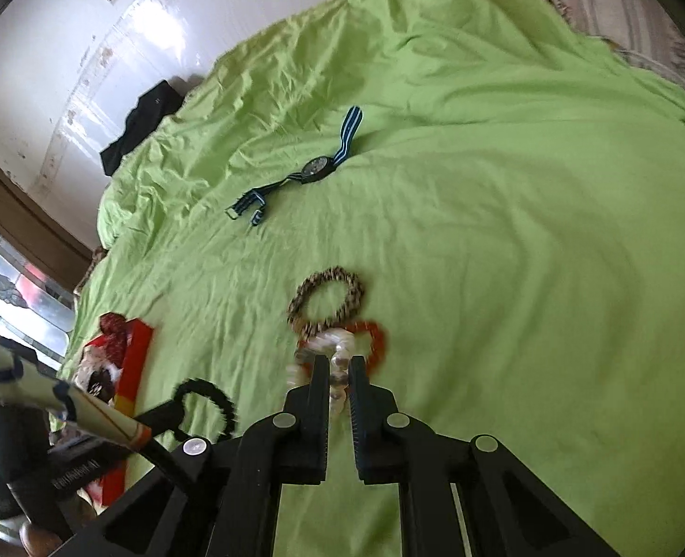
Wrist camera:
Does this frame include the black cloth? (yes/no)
yes
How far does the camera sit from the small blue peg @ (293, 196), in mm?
small blue peg not visible
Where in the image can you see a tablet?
not in view
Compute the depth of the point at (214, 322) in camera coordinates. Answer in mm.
259
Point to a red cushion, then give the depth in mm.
no red cushion in view
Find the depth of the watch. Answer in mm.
327
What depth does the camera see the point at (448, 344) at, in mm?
145
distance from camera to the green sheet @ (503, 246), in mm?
157
